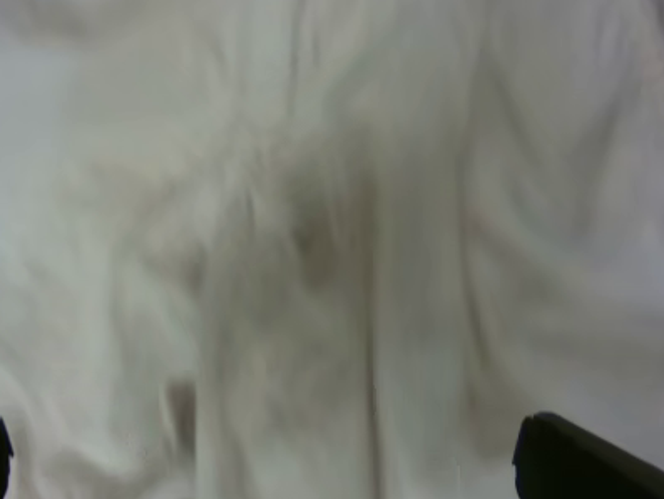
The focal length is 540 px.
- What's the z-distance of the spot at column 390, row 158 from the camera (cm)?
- 26.3 cm
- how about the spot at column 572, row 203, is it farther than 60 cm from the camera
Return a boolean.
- False
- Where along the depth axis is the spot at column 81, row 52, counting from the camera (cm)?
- 26.7 cm
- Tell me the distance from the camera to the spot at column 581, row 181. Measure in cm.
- 25.7 cm
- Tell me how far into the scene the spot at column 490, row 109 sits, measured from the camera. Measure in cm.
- 25.6 cm
